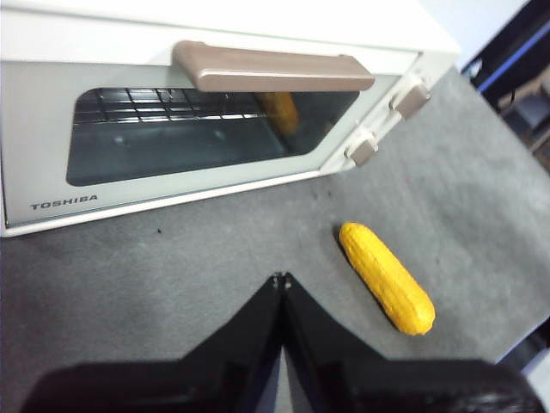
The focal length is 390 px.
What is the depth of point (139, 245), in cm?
33.5
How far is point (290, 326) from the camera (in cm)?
10.0
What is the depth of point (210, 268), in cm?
35.3
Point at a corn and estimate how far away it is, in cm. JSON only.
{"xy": [386, 277], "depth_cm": 40.2}
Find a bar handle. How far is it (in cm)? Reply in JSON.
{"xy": [273, 70], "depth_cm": 21.3}
